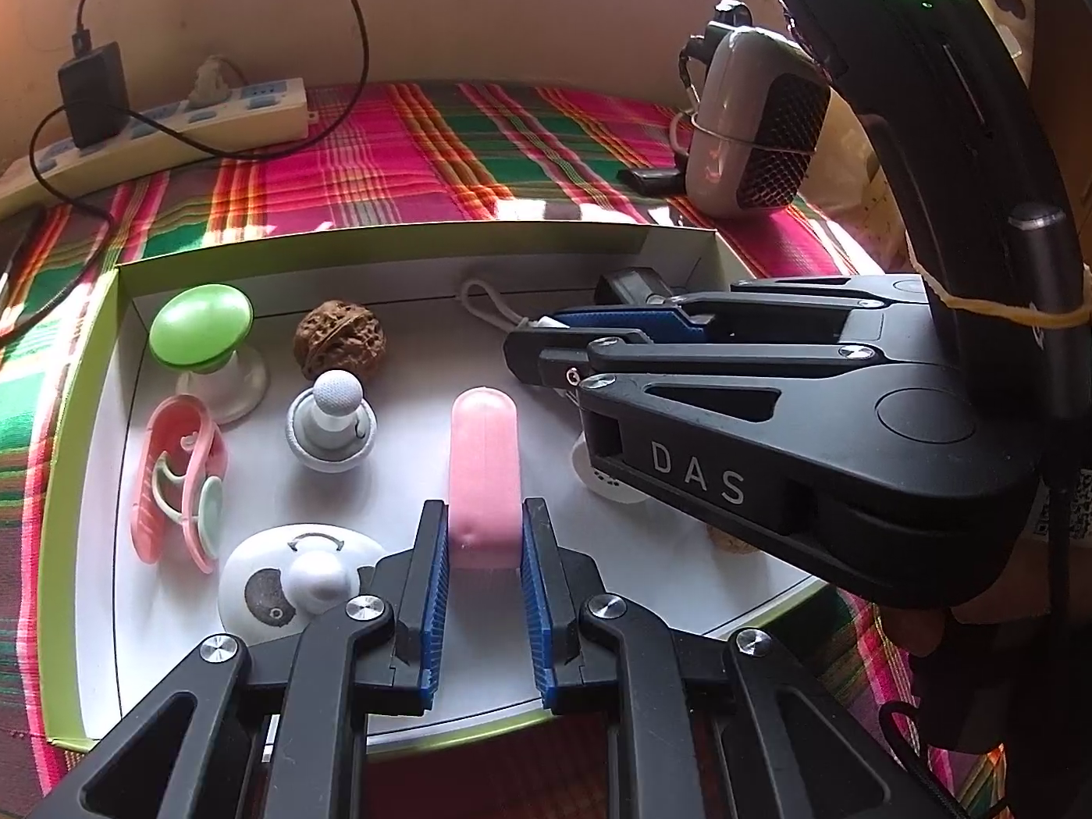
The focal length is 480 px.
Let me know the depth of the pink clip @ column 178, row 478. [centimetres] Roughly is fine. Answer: 11
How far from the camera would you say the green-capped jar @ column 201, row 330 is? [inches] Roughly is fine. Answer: 5
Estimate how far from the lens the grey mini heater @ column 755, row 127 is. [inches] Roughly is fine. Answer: 8
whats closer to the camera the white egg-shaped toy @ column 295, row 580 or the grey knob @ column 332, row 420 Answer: white egg-shaped toy
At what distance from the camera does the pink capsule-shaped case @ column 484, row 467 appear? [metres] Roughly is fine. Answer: 0.12
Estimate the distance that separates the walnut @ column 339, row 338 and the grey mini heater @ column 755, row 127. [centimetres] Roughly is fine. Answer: 25
